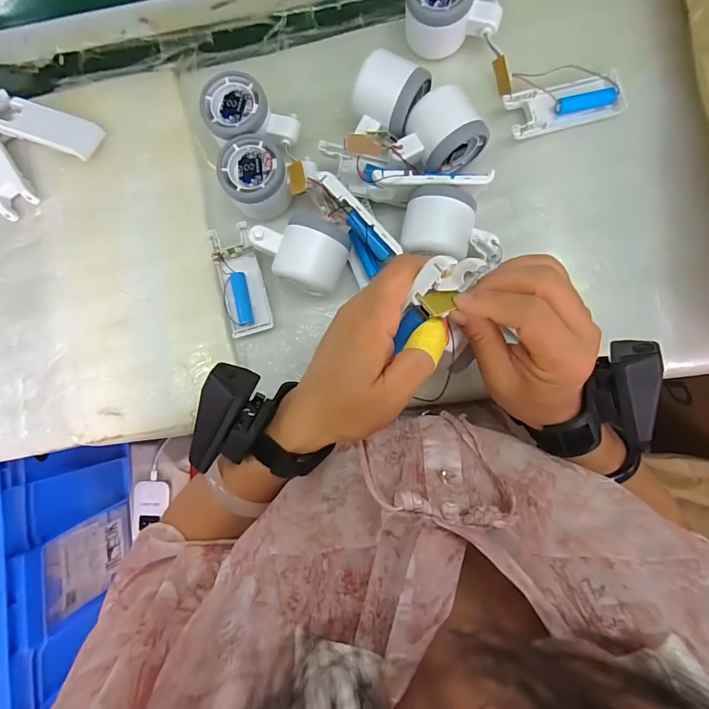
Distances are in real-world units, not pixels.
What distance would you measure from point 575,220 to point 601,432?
19.5 centimetres

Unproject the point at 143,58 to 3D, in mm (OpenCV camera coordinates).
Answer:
(-217, -305, 426)

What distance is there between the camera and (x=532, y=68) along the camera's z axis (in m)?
0.383

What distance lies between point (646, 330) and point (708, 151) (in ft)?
0.535

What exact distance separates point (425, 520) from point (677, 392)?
866 mm

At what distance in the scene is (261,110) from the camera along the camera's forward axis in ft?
1.181

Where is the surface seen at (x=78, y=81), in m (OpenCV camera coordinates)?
(-0.284, -0.281, 0.426)

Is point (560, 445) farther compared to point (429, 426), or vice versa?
point (429, 426)

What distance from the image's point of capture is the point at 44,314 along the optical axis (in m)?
0.405

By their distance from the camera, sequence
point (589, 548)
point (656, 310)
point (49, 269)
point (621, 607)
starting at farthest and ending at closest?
point (49, 269), point (656, 310), point (589, 548), point (621, 607)

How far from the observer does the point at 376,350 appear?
0.227 meters

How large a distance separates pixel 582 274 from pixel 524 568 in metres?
0.272

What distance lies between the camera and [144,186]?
0.400 m

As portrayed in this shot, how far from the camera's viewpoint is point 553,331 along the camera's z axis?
222 mm

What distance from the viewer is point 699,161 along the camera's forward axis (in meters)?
0.365

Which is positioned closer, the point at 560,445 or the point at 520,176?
the point at 560,445

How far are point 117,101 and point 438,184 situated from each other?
332mm

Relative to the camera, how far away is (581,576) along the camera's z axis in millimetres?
226

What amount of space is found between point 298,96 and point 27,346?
0.367m

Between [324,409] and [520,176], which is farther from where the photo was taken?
[520,176]

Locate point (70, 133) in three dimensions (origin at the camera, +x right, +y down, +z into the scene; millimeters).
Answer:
(-275, -214, 400)

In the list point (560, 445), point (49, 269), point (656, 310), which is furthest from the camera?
point (49, 269)

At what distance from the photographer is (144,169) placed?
0.401 m
